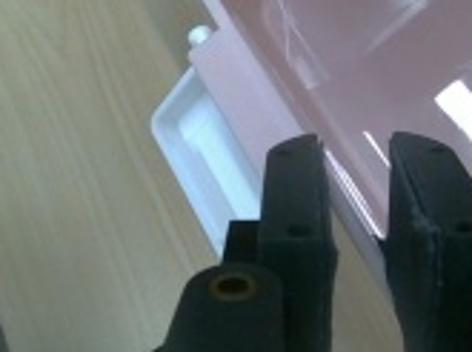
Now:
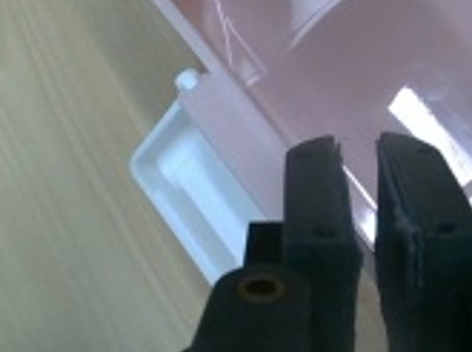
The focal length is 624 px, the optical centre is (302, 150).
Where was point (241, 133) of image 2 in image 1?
[247, 108]
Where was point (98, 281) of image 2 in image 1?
[140, 270]
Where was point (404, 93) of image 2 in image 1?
[458, 90]
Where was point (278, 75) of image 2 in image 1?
[326, 74]
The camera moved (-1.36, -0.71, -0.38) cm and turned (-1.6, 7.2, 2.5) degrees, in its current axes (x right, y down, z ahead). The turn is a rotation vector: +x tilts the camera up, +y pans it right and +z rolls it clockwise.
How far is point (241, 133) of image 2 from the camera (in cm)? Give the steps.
Same point in image 1: (247, 108)
Lens distortion: small
With the camera's turn undone = (247, 108) rotated by (1.6, -7.2, -2.5) degrees = (164, 94)
Disparity in x = 164 − 241 = -77 px
Pixels from centre = 164 − 302 = -138 px
Depth = (focal length × move right − pixels from centre × move ahead) ÷ disparity = (624 × (-1.36) − (-138) × (-0.38)) ÷ (-77) = (-848.64 − 52.44) ÷ (-77) = -901.08 ÷ (-77) = 11.7 cm
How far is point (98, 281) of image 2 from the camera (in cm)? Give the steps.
Same point in image 1: (140, 270)
Lens distortion: small
With the camera's turn undone = (140, 270) rotated by (1.6, -7.2, -2.5) degrees = (59, 266)
Disparity in x = 59 − 98 = -39 px
Pixels from centre = 59 − 302 = -243 px
Depth = (focal length × move right − pixels from centre × move ahead) ÷ disparity = (624 × (-1.36) − (-243) × (-0.38)) ÷ (-39) = (-848.64 − 92.34) ÷ (-39) = -940.98 ÷ (-39) = 24.1 cm
